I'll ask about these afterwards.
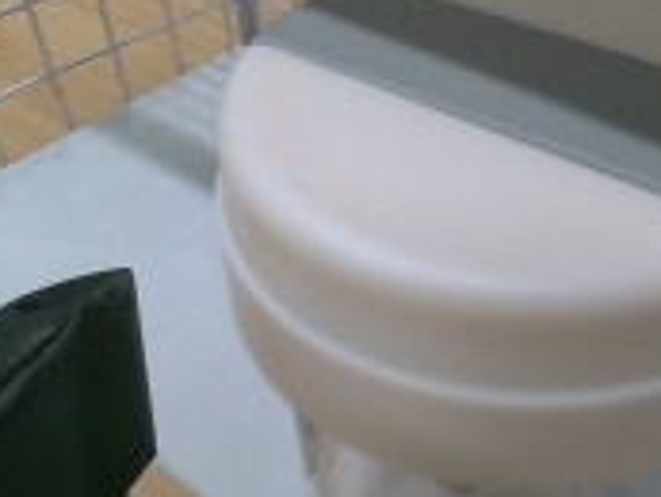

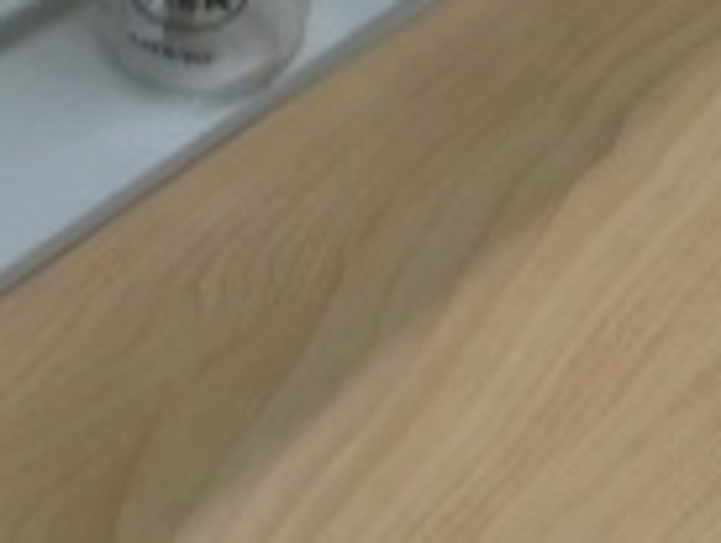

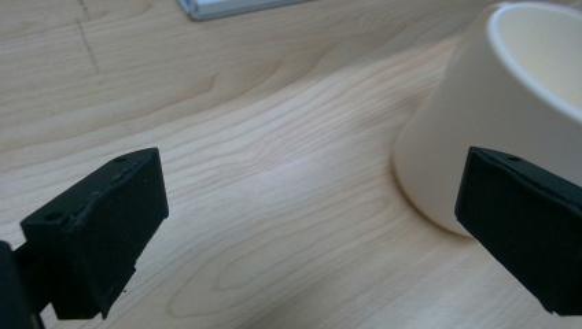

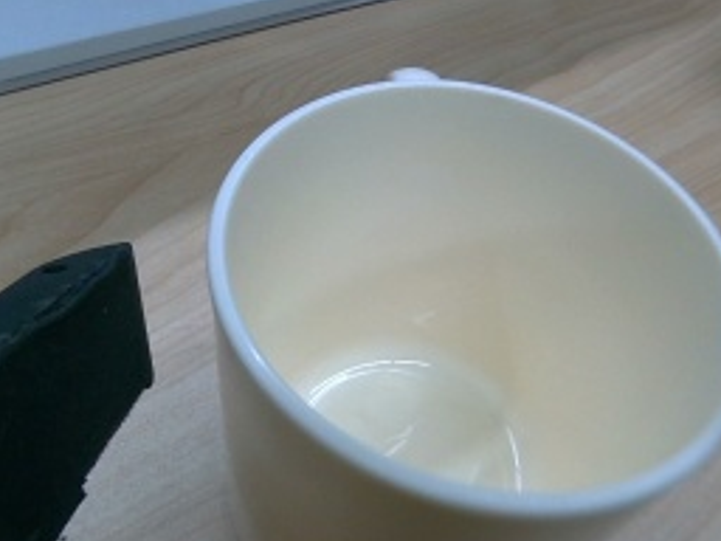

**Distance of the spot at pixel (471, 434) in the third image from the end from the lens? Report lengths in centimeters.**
About 33.7 cm.

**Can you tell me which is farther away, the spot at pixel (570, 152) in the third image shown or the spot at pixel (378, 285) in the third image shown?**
I think the spot at pixel (378, 285) in the third image shown.

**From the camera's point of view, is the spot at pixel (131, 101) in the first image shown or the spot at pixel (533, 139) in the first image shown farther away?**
It's the spot at pixel (131, 101) in the first image shown.

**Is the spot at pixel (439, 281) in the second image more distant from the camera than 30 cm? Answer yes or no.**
yes

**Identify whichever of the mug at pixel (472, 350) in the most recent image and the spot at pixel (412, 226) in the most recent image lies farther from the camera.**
The mug at pixel (472, 350) in the most recent image.

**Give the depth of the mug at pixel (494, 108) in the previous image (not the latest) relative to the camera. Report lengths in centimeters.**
It's roughly 11.4 cm from the lens.

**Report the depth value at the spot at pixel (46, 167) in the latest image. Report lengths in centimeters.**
21.9 cm, roughly.

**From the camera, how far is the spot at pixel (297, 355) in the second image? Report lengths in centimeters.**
It's about 34.3 cm away.

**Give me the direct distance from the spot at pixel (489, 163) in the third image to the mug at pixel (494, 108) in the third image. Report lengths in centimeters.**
Straight line: 5.4 cm.

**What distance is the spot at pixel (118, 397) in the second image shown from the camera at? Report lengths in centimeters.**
32.1 cm or so.

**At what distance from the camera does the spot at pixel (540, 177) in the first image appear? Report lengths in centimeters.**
8.8 cm from the camera.

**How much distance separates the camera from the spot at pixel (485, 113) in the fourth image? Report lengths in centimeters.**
Around 12.0 cm.

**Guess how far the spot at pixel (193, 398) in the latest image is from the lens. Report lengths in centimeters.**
Looks like 16.8 cm.

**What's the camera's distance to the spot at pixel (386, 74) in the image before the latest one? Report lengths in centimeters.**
The spot at pixel (386, 74) in the image before the latest one sits about 23.7 cm away.

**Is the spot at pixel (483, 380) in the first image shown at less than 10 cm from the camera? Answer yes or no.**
yes

